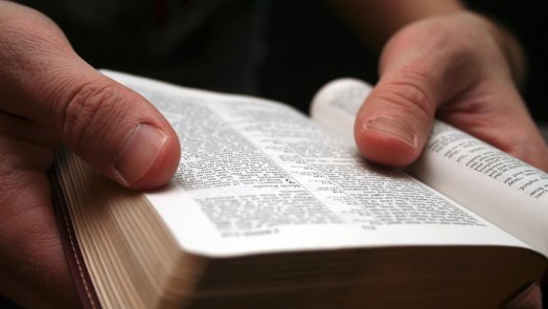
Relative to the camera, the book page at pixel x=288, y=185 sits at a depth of 241mm.
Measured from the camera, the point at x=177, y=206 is 219mm away.
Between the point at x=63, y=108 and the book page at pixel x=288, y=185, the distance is 70mm.
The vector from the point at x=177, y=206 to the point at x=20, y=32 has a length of 88mm.
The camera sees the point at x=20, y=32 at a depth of 263mm.
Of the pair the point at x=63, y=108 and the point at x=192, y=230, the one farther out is the point at x=63, y=108.
